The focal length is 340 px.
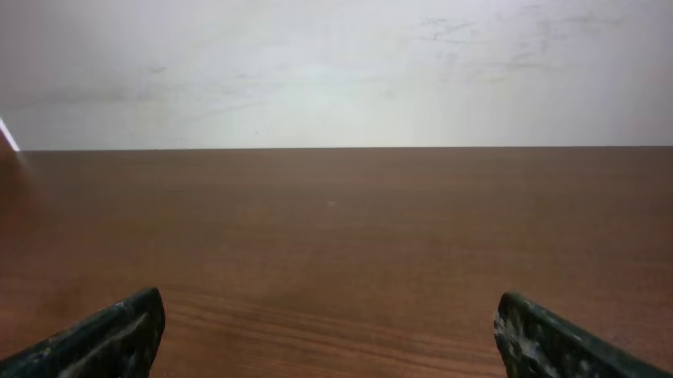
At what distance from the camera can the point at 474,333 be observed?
27.8cm

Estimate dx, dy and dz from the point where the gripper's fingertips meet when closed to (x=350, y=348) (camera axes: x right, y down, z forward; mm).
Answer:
(14, 97, 184)

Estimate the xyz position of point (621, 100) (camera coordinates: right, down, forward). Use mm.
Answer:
(427, -129, 500)

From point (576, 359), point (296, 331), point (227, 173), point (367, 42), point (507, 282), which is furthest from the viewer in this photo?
point (227, 173)

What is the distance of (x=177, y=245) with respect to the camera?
17.15 inches

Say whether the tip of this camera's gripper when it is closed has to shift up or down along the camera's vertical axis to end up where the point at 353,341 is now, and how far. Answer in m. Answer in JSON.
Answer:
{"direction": "down", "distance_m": 0.094}

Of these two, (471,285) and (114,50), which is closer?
(471,285)

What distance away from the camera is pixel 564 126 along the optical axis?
0.537 meters

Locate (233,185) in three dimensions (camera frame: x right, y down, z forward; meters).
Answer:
(-0.166, -0.003, 0.566)

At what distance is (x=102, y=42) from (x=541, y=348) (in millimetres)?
845

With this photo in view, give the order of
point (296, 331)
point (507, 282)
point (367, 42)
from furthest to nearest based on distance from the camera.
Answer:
1. point (367, 42)
2. point (507, 282)
3. point (296, 331)

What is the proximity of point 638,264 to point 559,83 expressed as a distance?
302 mm

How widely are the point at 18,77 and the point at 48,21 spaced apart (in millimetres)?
189

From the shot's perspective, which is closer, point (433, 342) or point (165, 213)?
point (433, 342)

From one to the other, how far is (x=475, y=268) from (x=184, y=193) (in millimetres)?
451

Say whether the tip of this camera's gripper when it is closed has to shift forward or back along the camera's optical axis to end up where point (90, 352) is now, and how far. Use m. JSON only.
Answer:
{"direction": "back", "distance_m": 0.029}

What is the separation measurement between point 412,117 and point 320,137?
6.92 inches

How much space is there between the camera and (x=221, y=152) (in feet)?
2.312

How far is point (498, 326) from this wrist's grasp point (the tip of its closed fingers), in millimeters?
47

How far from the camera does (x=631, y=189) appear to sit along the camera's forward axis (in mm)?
428

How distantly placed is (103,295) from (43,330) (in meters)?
0.055

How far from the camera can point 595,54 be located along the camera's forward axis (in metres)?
0.481

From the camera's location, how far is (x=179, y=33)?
0.622 meters

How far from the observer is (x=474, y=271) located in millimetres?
337

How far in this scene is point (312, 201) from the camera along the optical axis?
49.3 centimetres

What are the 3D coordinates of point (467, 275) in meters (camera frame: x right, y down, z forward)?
(0.131, 0.087, 0.334)

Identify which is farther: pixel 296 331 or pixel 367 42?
pixel 367 42
